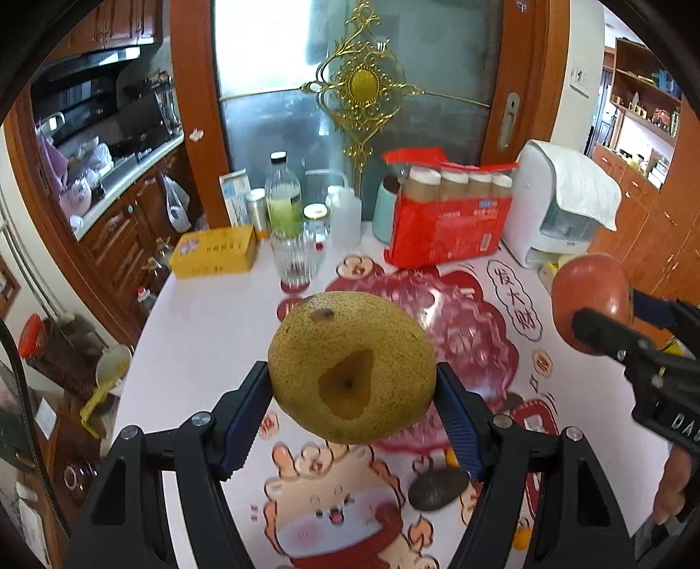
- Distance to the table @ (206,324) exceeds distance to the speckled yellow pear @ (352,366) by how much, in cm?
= 33.7
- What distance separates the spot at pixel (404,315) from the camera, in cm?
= 10.5
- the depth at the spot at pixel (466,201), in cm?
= 43.9
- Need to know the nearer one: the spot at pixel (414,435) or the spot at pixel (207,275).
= spot at pixel (414,435)
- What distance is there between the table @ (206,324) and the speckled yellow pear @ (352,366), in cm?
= 42.3
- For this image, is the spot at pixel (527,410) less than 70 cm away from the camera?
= Yes.
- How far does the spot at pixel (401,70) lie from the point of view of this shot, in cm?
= 39.4
